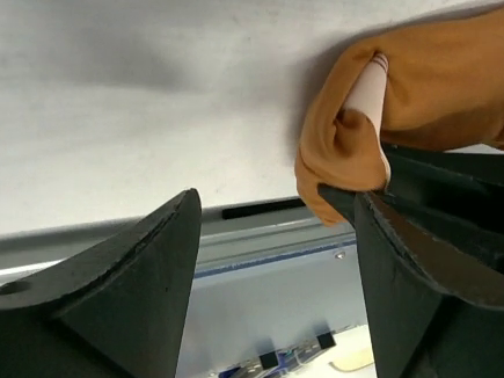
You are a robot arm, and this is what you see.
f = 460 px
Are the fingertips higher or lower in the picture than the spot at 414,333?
Higher

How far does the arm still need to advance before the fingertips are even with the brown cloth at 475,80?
7.8 cm

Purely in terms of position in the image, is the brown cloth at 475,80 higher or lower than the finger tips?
Higher

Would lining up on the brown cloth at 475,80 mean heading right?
Yep

